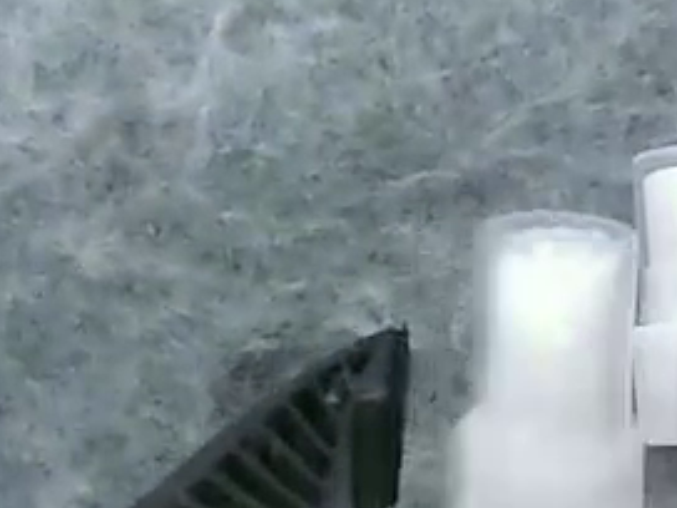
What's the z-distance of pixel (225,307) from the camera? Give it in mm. It's 177 millimeters away.
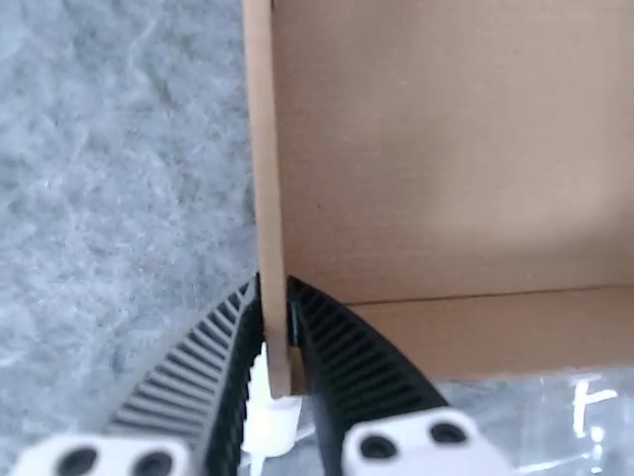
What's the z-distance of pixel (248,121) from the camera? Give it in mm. It's 132 millimeters away.
